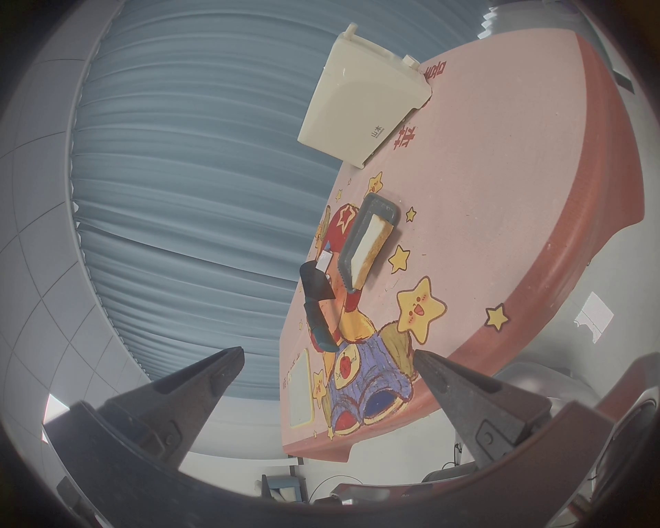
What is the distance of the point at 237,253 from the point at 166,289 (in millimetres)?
802

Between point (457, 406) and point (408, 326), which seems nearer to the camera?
point (457, 406)

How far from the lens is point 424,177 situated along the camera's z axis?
0.192 meters

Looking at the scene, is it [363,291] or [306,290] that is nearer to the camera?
[363,291]

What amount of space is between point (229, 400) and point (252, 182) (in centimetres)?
367.6

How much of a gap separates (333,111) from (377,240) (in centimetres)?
23.3

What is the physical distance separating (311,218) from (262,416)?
3643 millimetres

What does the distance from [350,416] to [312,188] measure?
3.439ft

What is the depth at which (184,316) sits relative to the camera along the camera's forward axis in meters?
1.384

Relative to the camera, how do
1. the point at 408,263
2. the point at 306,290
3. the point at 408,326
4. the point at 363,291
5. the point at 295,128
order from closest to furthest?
the point at 408,326
the point at 408,263
the point at 363,291
the point at 306,290
the point at 295,128

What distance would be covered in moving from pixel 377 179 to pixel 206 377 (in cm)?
34.6

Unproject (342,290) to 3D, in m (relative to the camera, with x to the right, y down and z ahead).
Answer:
(0.025, 0.052, 0.343)

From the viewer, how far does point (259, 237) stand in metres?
1.138

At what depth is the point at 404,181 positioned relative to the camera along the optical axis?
22.9 cm

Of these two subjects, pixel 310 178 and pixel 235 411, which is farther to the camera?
pixel 235 411

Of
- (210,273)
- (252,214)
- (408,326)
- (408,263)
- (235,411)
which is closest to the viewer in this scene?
(408,326)

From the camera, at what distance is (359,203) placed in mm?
357

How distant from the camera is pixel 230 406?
2465 mm

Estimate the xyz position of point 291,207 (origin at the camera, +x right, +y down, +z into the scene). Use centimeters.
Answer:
(-23.6, -34.5, 105.5)

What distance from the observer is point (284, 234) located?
1.173 m

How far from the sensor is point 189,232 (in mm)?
1013

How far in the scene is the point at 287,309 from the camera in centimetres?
152.8

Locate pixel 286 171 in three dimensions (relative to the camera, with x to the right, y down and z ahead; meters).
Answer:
(-0.245, -0.521, 0.928)
